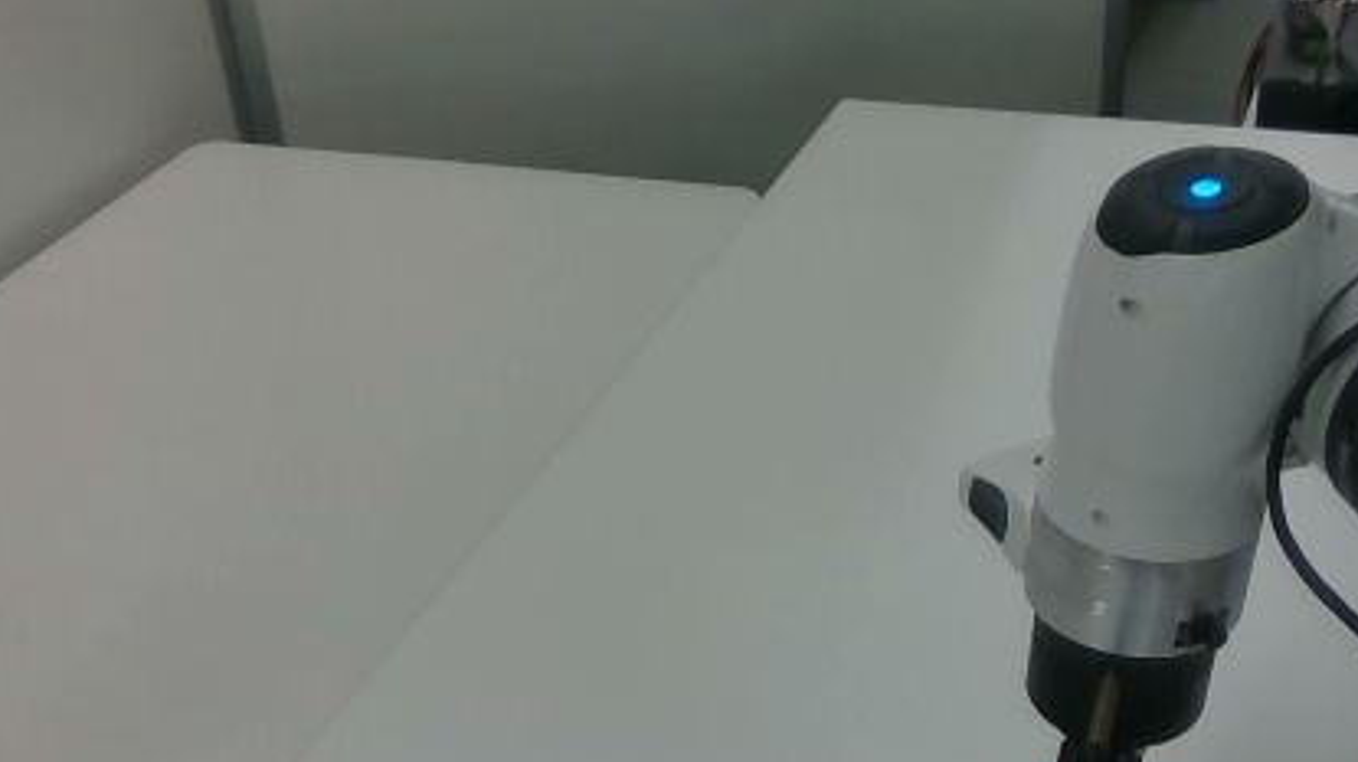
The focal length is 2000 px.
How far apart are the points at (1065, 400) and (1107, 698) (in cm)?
13.1
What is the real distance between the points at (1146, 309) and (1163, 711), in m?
0.186
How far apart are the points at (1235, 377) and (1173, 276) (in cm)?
4.4
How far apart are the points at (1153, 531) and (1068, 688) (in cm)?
9.3
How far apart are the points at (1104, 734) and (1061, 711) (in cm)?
1.9
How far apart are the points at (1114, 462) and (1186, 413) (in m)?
0.035
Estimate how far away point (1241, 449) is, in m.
0.708
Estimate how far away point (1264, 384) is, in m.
0.694
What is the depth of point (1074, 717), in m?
0.804
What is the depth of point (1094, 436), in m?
0.717
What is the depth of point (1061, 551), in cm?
75.7
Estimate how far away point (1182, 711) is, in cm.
80.1
